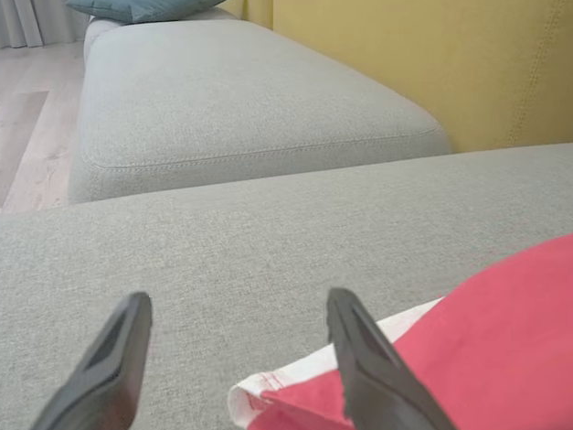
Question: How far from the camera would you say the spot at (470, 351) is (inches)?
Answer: Close to 7.9 inches.

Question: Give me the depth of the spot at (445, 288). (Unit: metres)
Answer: I'd estimate 0.279 metres.

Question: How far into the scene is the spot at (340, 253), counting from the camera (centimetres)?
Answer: The camera is 31.0 centimetres from the spot at (340, 253).

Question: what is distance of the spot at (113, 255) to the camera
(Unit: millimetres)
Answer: About 307 millimetres from the camera.

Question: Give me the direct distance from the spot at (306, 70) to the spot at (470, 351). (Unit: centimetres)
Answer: Straight line: 74.2 centimetres.

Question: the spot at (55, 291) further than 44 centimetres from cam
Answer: No

